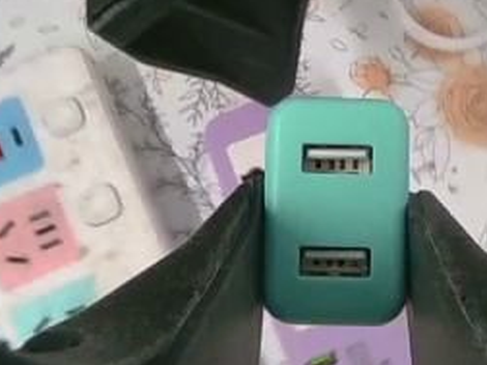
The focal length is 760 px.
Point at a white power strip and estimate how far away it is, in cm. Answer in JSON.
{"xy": [47, 207], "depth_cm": 31.3}
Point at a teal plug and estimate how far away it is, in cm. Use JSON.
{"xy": [335, 153], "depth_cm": 13.4}
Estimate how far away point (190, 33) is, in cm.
23.3
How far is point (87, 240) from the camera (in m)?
0.31
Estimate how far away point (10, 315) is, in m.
0.30
